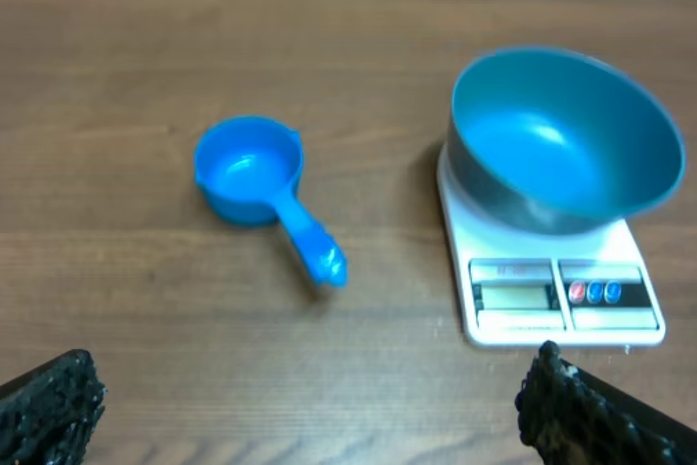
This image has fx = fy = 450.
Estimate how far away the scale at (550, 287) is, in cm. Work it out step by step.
Real size ≈ 15.7 cm
Opposite edges: (450, 246), (636, 246)
Apparent size = 636 - 450 = 186 px
Distance = focal length * real size / apparent size = 450 * 15.7 / 186 = 38.0 cm
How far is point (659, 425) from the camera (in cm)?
6.4
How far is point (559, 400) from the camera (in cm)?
8.7
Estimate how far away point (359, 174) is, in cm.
42.1
